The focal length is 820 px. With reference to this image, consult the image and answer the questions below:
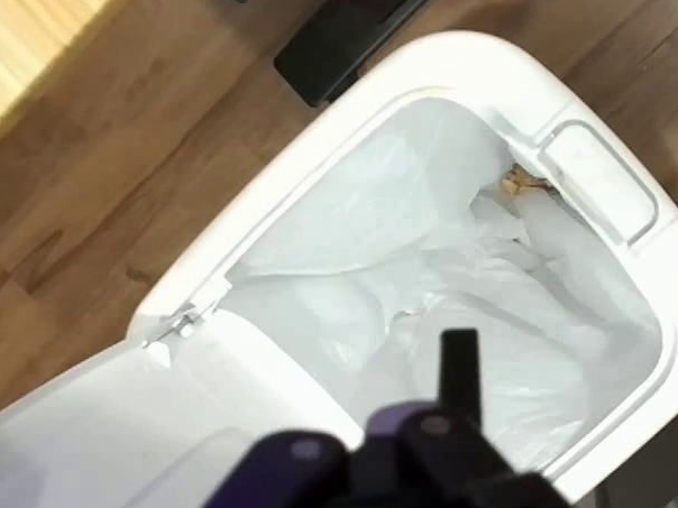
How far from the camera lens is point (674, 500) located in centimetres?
60.4

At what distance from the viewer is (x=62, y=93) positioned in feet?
4.113

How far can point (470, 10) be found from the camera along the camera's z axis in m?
1.081

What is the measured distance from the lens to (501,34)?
1.077 metres

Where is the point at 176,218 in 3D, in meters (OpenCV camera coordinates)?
(-0.226, -0.050, 1.241)

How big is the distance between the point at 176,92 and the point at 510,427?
759 millimetres

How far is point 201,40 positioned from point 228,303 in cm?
64.8

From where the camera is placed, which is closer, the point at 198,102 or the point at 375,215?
the point at 375,215

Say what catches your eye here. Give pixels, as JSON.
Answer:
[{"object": "small tan scrap", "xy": [522, 181]}]

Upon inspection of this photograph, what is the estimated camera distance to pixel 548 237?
0.848 metres

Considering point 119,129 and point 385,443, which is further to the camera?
point 119,129

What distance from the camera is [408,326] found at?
2.826 feet

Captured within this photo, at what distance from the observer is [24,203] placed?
4.255ft

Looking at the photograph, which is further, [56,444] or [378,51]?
[378,51]

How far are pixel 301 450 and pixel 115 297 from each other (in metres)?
1.215

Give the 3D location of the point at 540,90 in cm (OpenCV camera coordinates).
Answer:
(12.8, -10.5, 51.7)

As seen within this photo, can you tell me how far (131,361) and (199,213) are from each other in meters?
0.678

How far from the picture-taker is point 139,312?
0.613 m
